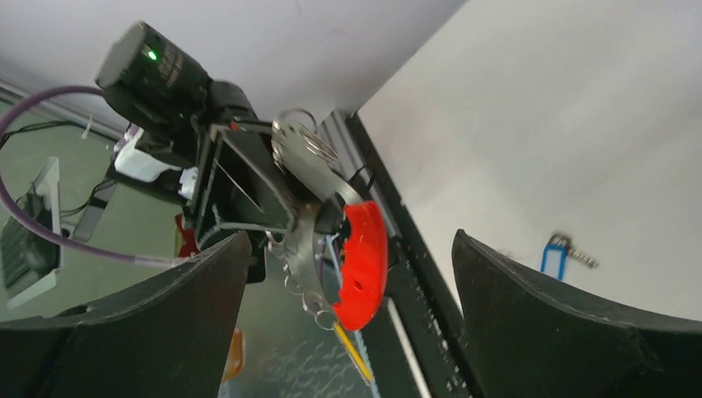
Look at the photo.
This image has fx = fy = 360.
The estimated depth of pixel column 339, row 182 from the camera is 17.8 cm.
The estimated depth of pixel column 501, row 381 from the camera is 9.9 cm.
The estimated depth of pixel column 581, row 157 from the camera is 41.4 cm.
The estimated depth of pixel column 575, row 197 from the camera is 40.2 cm.
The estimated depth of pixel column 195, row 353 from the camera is 9.6 cm.
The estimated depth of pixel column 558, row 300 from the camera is 7.9 cm.
